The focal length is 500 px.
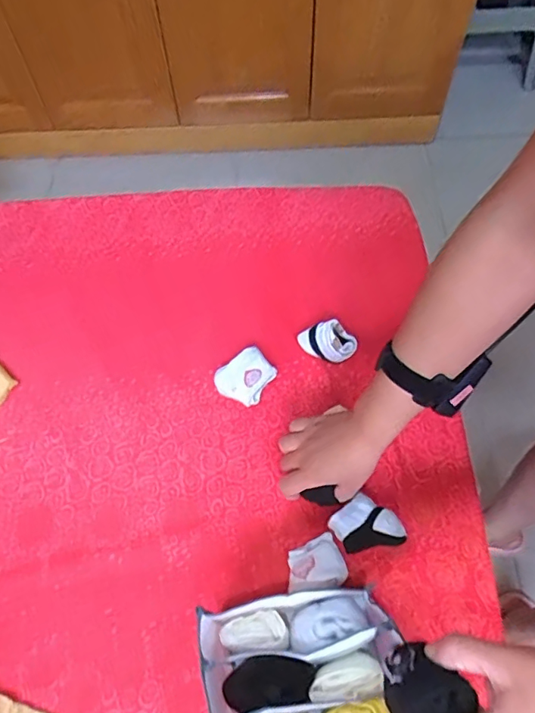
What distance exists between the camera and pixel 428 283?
0.424 meters

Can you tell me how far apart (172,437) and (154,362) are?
12.8cm

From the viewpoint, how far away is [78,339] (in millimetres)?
767

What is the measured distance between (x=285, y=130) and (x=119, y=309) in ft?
3.828

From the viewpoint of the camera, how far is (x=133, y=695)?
504 mm

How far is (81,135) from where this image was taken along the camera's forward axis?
1.743 m

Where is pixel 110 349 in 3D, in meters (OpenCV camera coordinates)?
(-0.236, -0.007, 0.753)

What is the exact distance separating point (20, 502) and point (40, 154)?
152.5cm

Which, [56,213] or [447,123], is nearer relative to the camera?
[56,213]

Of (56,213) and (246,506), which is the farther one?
(56,213)

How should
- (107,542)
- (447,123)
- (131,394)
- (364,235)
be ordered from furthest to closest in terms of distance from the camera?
1. (447,123)
2. (364,235)
3. (131,394)
4. (107,542)

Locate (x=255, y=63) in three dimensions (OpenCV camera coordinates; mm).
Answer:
(-37, -824, 1536)

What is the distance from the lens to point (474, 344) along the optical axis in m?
0.422

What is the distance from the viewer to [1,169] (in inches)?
70.77

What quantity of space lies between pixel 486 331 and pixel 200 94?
1.466 meters

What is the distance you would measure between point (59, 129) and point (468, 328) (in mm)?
1720

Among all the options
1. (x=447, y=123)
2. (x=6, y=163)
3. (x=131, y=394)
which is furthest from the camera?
(x=447, y=123)

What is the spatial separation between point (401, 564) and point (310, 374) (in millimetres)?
275

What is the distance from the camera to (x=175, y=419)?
2.247ft

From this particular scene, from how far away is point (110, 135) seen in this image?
174.2 cm

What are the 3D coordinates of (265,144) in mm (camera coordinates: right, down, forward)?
(-10, -705, 1787)

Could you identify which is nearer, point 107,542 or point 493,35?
point 107,542

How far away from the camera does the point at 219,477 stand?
2.080 feet
